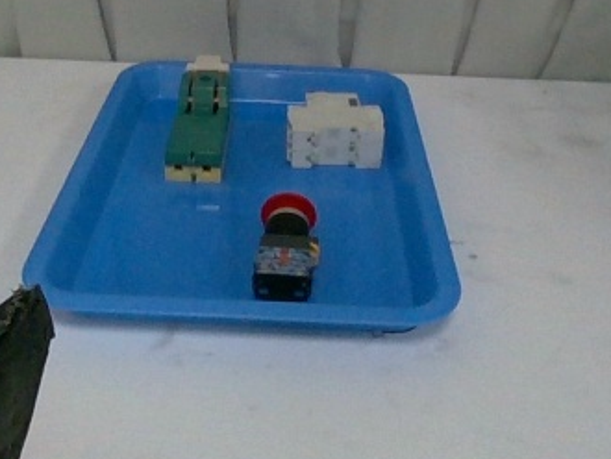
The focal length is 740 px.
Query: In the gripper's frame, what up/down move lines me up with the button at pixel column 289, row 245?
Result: Down 8.8 inches
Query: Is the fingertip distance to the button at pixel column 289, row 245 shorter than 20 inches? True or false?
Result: True
